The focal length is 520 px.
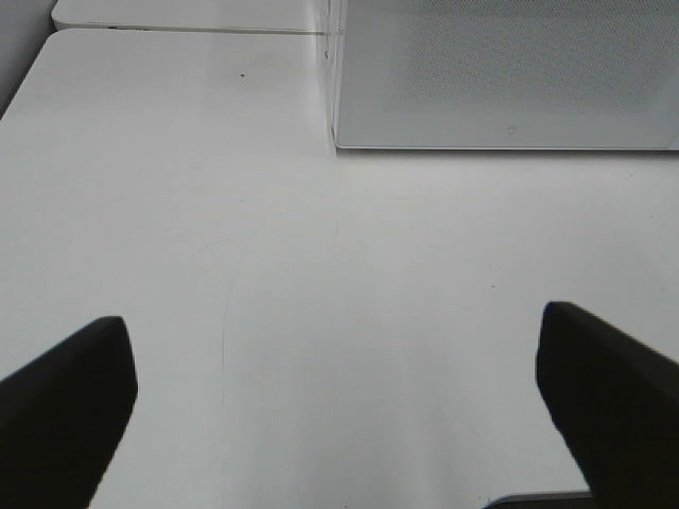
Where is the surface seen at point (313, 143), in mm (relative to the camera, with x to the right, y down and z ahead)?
(-25, -92, 550)

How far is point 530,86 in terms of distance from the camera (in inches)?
19.20

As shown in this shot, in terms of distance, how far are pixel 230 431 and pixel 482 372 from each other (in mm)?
184

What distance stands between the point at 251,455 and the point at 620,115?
1.501 ft

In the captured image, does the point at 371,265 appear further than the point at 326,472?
Yes

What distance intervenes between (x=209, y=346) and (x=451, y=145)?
1.016ft

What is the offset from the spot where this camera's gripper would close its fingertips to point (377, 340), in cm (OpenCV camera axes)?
(3.0, 5.2, 28.0)

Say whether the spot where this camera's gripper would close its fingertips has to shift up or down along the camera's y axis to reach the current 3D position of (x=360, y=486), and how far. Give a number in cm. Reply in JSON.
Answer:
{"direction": "down", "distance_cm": 12.9}

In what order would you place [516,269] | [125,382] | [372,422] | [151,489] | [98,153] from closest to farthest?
[125,382]
[151,489]
[372,422]
[516,269]
[98,153]

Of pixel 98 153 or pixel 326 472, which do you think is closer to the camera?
pixel 326 472

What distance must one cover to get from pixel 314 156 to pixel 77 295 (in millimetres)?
252

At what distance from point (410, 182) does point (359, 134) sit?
70 millimetres

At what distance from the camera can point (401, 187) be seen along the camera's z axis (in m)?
0.513

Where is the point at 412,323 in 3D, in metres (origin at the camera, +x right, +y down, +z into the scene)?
(0.059, 0.073, 0.413)

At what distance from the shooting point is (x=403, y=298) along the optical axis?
42.8cm

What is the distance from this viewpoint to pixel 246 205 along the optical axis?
48.7cm

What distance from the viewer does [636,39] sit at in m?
0.458

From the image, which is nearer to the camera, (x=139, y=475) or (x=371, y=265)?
(x=139, y=475)

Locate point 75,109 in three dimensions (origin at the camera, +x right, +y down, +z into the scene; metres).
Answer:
(-0.280, -0.130, 0.565)

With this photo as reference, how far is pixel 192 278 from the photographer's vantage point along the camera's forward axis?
42.9 cm

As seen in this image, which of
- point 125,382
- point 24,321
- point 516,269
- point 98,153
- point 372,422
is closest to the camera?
point 125,382

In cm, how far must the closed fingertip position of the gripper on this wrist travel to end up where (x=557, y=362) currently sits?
4.8

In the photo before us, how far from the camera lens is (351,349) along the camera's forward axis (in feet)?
1.295

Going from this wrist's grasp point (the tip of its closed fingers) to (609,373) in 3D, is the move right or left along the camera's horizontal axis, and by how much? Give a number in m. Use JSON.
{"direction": "right", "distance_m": 0.049}

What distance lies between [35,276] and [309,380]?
9.35 inches

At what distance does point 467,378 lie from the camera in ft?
1.263

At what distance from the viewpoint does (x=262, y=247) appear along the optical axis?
1.492ft
